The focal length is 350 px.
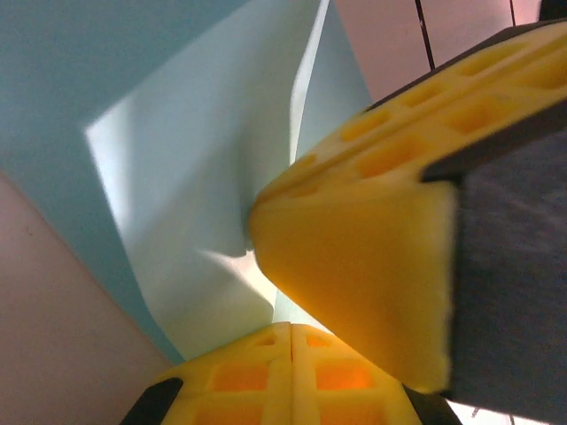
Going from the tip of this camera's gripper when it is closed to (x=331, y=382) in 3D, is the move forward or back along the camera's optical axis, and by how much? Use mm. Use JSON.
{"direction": "back", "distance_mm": 21}

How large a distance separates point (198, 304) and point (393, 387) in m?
0.04

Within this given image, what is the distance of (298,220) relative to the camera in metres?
0.06

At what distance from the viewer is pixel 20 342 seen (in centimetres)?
6.1

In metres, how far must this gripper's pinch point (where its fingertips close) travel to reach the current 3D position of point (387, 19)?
0.11

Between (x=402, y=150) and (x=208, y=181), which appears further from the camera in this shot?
(x=208, y=181)

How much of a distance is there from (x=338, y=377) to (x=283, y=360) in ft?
0.04

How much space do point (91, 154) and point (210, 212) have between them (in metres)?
0.03

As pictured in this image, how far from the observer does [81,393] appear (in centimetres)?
6.7

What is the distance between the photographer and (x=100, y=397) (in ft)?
0.23

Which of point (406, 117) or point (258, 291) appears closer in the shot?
point (406, 117)

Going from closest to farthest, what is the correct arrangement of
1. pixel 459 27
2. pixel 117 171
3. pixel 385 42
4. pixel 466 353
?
pixel 466 353, pixel 117 171, pixel 385 42, pixel 459 27

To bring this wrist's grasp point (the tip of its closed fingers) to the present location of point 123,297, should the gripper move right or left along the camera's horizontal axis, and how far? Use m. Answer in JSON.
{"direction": "left", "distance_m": 0.034}

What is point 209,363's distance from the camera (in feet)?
0.23

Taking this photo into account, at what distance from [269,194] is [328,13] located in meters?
0.07

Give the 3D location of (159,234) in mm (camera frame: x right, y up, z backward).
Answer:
(-27, -4, -76)

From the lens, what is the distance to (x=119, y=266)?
0.231 ft

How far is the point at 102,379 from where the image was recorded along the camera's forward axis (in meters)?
0.07

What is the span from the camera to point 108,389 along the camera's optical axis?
0.228ft

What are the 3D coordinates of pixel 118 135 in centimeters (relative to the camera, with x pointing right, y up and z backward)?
(-3.3, 1.6, -7.0)

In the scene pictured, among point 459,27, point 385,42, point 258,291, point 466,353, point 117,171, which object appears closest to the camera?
point 466,353

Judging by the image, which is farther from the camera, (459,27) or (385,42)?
(459,27)

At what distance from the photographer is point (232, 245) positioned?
8.7 cm

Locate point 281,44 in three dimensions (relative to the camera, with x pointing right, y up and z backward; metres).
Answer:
(0.000, 0.046, -0.095)

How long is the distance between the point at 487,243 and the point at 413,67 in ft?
0.38

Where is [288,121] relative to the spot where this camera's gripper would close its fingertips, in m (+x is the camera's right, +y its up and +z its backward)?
(0.000, 0.060, -0.003)

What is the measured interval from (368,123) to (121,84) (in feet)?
0.17
